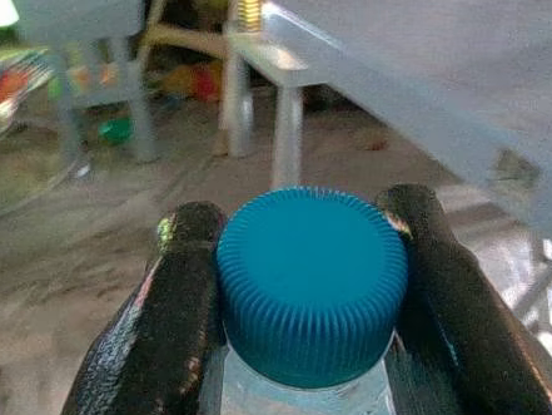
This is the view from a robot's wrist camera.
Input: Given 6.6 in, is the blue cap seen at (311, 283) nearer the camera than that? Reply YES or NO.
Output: YES
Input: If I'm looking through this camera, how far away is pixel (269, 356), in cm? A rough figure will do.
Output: 7 cm
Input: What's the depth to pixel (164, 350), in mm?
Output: 60 mm
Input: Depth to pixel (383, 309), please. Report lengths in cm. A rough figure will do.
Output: 7 cm
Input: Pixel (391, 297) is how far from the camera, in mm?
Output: 73 mm
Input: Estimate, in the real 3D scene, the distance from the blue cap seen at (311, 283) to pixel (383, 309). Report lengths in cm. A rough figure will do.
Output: 1 cm
